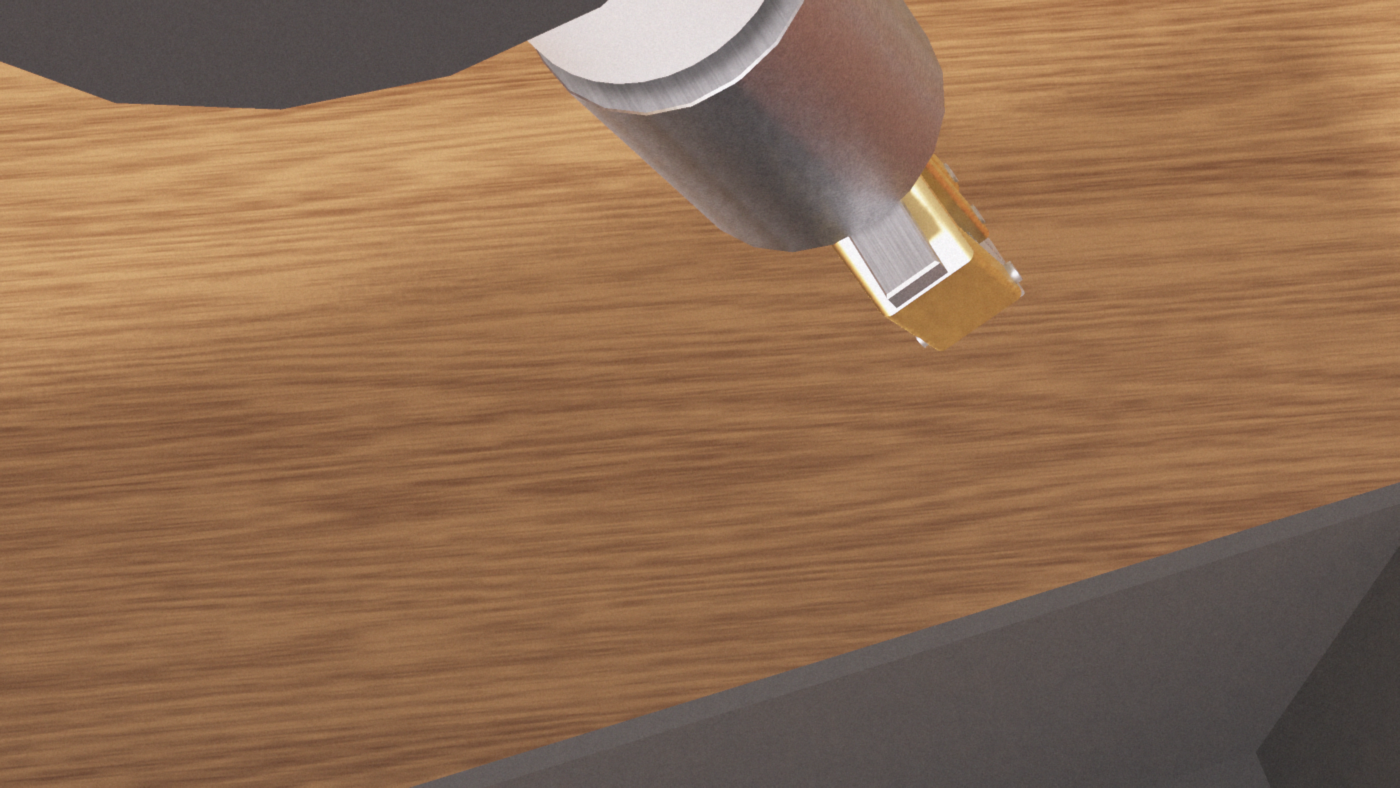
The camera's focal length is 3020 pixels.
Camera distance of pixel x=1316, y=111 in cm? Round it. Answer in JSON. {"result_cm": 81}
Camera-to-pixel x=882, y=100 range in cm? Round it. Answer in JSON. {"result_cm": 51}
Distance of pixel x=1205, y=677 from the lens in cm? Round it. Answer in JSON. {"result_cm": 65}
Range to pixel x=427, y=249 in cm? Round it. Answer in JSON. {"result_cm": 79}
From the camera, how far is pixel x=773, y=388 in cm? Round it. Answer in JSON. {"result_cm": 77}
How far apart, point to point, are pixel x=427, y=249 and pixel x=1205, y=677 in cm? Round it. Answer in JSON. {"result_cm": 24}
